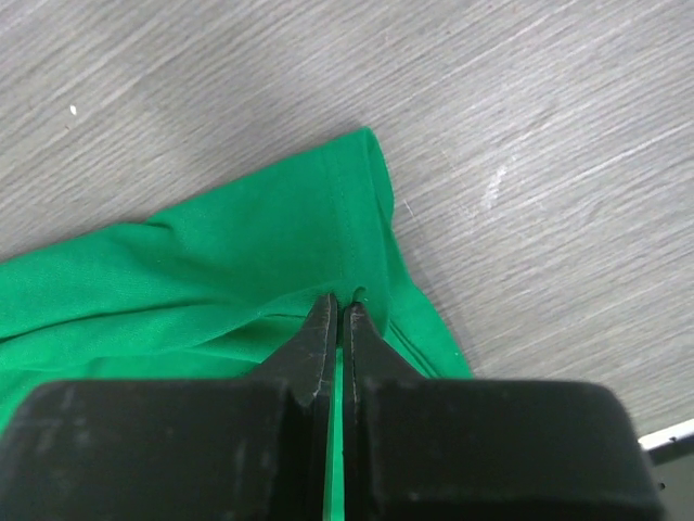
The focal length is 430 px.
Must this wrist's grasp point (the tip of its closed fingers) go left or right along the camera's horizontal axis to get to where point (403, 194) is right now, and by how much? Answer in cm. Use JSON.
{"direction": "right", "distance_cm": 2.9}

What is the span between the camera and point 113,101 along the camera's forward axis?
19.2cm

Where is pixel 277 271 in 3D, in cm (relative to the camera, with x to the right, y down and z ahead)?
(-3.4, 0.6, 20.3)

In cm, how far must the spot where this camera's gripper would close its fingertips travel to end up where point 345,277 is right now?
5.0

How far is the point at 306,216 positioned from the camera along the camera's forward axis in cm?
19.6

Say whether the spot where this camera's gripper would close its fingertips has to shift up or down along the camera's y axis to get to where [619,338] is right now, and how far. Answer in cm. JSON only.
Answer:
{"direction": "down", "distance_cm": 2.2}

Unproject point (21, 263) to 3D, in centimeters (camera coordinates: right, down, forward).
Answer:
(-16.4, 0.2, 21.1)

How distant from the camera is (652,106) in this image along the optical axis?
182 mm

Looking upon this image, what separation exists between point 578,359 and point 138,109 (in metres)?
0.249

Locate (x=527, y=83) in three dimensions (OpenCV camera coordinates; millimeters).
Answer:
(77, -76, 182)

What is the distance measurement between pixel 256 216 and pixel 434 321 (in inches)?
3.84

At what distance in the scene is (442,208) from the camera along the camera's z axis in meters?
0.200

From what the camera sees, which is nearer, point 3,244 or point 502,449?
point 502,449

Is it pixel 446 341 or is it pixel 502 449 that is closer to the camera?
pixel 502 449

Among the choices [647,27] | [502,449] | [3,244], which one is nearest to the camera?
[502,449]

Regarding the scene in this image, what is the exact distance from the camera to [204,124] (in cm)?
19.3

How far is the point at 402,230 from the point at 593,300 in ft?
0.334

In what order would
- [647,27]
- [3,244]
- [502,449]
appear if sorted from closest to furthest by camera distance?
[502,449], [647,27], [3,244]

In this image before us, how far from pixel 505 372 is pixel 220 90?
198 mm

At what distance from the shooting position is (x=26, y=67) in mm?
189

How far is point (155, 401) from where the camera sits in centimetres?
3.3

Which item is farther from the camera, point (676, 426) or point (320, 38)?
point (676, 426)

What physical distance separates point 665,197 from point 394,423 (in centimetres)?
21.8

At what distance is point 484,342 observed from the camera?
8.63 inches

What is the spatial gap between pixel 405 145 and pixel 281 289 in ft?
0.290

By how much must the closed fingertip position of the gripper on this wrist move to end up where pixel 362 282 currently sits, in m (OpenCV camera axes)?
(0.009, -0.007, 0.047)

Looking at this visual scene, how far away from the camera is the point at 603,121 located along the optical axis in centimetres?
18.5
